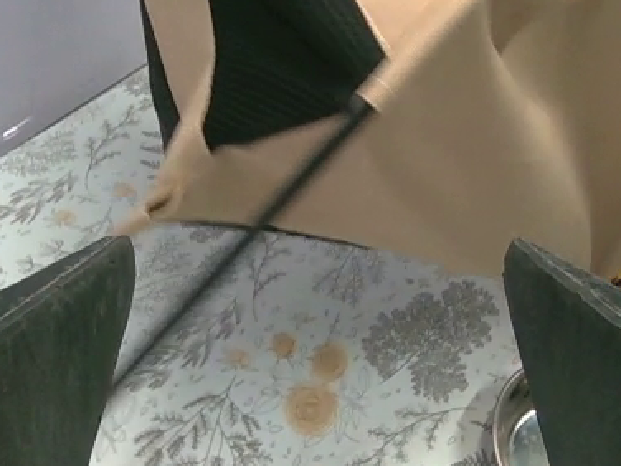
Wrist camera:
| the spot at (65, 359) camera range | 0.114 m. |
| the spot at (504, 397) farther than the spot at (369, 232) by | 0.211 m. |
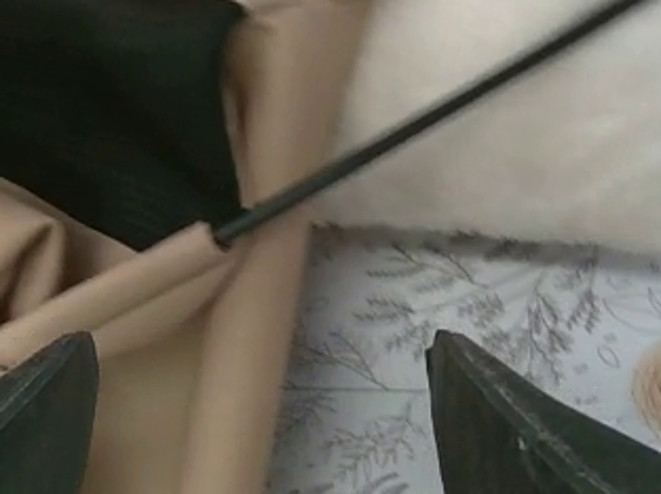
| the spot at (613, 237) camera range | 0.268 m. |
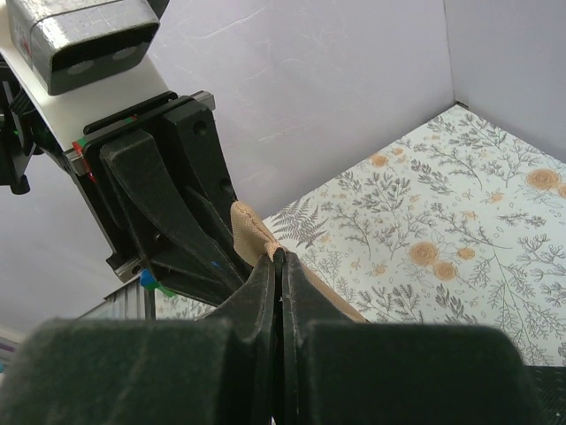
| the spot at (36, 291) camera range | 0.674 m. |
